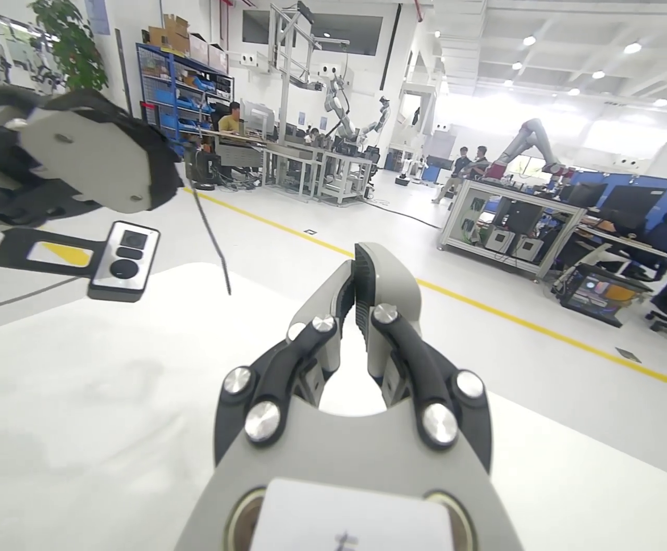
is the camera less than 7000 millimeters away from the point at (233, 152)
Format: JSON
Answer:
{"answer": true}
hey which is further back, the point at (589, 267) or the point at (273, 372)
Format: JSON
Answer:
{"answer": "point at (589, 267)"}
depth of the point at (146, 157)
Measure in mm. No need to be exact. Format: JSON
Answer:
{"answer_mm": 128}
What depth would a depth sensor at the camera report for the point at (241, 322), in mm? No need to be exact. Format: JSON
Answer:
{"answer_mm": 410}
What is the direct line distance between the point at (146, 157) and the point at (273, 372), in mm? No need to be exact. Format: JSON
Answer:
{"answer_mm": 142}
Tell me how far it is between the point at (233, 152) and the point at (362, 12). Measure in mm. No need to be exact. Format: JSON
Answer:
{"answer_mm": 4669}
